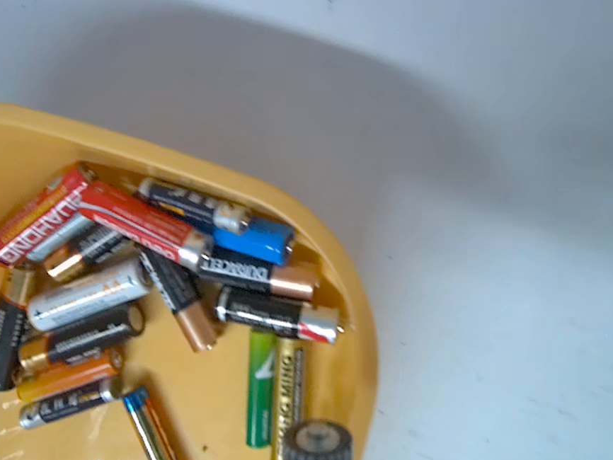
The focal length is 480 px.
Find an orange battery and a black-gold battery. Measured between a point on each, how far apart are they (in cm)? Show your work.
Orange battery: at (65, 377), depth ≈ 19.3 cm
Black-gold battery: at (18, 283), depth ≈ 19.0 cm
Gap in the image plane ≈ 4.0 cm
Depth gap = 19.3 − 19.0 = 0.3 cm
Distance = √(gap in the image plane² + depth gap²) = √(4.0² + 0.3²) = 4.0 cm
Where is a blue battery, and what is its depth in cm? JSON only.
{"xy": [268, 238], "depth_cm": 17.0}
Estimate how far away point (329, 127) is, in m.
0.190
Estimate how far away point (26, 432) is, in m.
0.205
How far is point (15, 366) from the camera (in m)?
0.196
